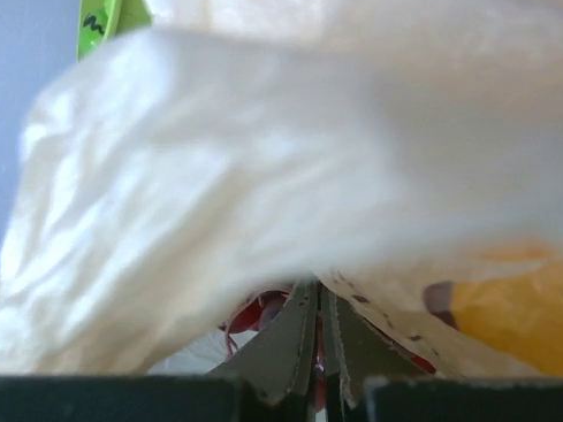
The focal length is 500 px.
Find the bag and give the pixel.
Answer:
[301, 125]

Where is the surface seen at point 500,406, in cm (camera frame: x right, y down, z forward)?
(1.4, 1.3, 3.1)

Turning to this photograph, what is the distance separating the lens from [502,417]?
0.099 feet

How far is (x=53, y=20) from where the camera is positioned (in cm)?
75.7

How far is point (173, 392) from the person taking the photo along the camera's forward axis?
3.4 cm

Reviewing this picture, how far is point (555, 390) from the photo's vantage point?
31 millimetres

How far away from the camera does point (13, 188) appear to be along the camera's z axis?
71.4cm

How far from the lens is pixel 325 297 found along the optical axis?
0.402ft

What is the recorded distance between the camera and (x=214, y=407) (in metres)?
0.032

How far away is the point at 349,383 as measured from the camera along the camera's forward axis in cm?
7.2

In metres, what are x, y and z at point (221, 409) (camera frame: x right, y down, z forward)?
(-0.004, 0.013, 0.032)
